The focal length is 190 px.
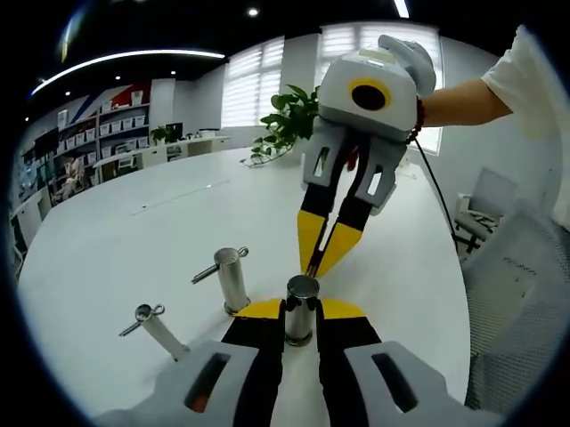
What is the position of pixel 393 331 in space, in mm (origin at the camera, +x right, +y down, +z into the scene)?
(88, 106, 136)

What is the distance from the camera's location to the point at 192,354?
0.046m

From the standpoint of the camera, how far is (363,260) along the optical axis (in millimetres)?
234

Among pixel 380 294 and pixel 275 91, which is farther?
pixel 275 91

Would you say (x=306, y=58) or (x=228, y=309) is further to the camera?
(x=306, y=58)

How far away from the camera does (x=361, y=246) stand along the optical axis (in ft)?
0.859

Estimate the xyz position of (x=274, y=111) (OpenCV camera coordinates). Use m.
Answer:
(-0.400, -1.791, 2.826)

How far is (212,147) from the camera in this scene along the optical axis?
2.774 m

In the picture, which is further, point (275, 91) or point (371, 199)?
point (275, 91)

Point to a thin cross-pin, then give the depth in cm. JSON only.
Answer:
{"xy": [218, 267], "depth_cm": 12.1}

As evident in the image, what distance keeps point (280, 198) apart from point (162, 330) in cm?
34.8

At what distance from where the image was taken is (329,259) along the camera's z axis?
13.3 centimetres

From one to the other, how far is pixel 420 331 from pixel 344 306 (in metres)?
0.120

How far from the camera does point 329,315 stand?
8.5cm

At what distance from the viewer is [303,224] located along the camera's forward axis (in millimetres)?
138

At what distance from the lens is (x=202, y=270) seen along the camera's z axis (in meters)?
0.192

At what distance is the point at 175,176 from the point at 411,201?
30.21 inches

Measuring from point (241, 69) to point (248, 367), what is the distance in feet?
14.340
